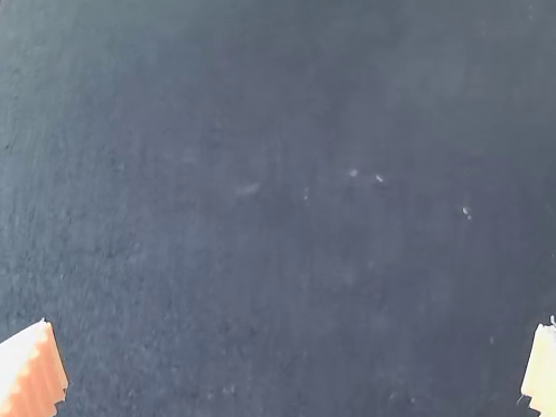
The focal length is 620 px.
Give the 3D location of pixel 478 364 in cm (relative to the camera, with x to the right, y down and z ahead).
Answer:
(11.7, 9.0, 33.6)

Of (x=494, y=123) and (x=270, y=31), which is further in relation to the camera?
(x=270, y=31)

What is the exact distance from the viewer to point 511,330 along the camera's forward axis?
1.135 ft

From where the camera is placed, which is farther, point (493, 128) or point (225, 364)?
point (493, 128)

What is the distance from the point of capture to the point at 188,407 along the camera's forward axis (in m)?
0.325

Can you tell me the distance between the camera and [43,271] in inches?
14.27

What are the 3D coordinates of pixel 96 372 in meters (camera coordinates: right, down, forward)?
(-0.105, 0.093, 0.333)

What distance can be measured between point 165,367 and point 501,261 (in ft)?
0.703

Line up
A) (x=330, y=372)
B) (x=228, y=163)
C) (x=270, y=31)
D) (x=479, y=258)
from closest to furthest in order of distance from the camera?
(x=330, y=372), (x=479, y=258), (x=228, y=163), (x=270, y=31)

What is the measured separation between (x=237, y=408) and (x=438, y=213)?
174mm

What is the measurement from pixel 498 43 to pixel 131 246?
323mm

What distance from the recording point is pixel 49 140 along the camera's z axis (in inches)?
16.14

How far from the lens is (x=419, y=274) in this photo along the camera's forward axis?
0.363 metres

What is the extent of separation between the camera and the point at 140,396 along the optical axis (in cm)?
32.7

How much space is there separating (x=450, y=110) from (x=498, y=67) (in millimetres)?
67

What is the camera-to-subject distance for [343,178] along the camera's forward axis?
395 mm

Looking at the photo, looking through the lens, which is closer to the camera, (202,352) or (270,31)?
(202,352)

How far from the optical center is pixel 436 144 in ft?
1.341

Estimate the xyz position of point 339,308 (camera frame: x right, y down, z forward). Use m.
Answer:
(0.035, 0.058, 0.353)

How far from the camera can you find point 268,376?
33.4 centimetres

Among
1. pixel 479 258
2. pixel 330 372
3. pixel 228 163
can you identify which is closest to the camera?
pixel 330 372

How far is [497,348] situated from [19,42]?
43.2 cm

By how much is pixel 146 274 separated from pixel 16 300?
0.290 feet
